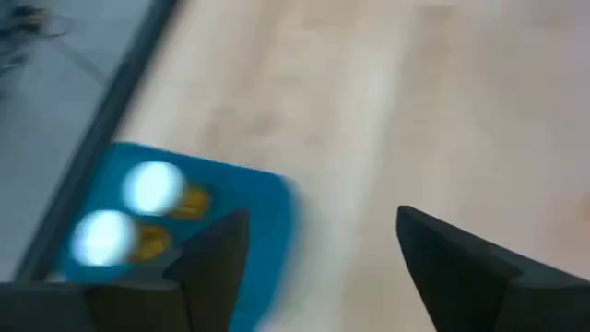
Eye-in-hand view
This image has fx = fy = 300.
(1) In the wrist-mounted camera's picture, how far above or below the tool's aim does the white cap located at (105, 231) appear, in inches? Just the number. Use signs: + is up.
Solution: -2.9
(2) Tell me the along-axis distance from the gripper's tips to the white cap located at (105, 231). Give it in inches. Just the number.
Solution: 4.4
(3) Camera view: the white cap located at (105, 231) left or right of the gripper?
Solution: left
